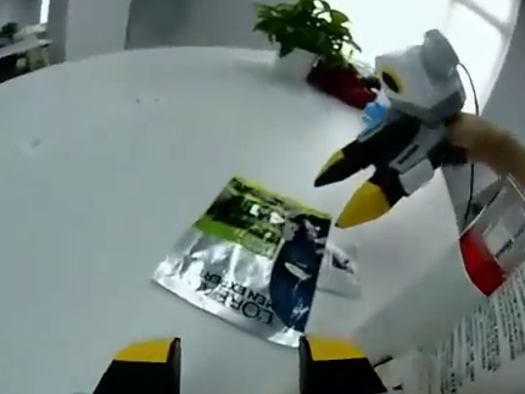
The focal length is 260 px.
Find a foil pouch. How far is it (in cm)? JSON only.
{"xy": [246, 262], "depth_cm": 21.0}
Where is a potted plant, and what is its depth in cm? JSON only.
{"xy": [311, 34], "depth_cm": 60.8}
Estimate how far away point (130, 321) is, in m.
0.157
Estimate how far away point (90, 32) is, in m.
1.590
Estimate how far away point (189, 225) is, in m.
0.226
